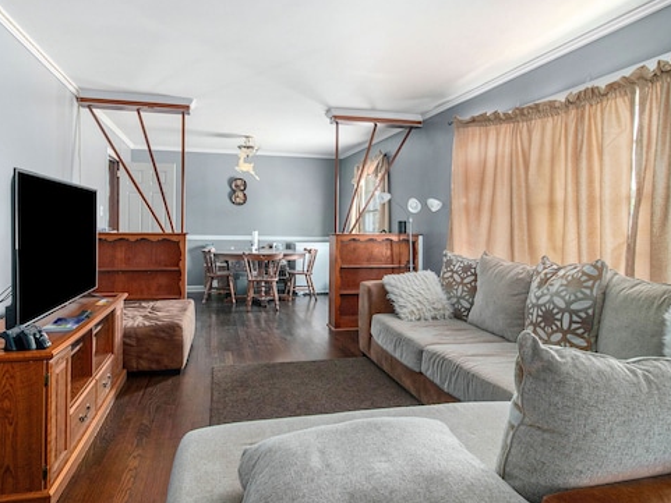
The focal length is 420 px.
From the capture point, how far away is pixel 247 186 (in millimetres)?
7519

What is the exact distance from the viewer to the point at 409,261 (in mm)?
4648

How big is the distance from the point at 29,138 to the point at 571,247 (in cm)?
388

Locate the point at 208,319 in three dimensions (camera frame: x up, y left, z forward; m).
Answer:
(-0.82, 1.55, 4.96)

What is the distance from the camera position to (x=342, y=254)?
4.64m

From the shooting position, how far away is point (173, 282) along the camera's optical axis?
4.16m

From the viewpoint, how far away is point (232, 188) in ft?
24.5

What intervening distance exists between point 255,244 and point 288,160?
195 cm

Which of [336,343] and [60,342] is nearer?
[60,342]

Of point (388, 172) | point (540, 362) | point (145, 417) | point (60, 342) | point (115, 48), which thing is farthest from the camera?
point (388, 172)

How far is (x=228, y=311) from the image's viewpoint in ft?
18.0

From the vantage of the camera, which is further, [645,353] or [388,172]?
[388,172]

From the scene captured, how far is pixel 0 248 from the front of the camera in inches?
98.1

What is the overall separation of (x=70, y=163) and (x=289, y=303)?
343cm

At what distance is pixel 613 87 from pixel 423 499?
2871mm

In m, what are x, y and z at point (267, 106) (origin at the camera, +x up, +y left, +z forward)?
(1.62, 0.77, 4.59)

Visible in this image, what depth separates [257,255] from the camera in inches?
223

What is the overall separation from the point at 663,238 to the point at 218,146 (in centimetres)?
614

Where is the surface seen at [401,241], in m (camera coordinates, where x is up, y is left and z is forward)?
(0.11, -0.73, 4.83)

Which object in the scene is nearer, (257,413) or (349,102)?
(257,413)

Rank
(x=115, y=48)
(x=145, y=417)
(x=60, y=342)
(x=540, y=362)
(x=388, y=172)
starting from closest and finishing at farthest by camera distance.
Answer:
1. (x=540, y=362)
2. (x=60, y=342)
3. (x=145, y=417)
4. (x=115, y=48)
5. (x=388, y=172)

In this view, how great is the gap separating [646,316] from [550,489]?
5.04 ft

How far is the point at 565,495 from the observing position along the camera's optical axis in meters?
0.75
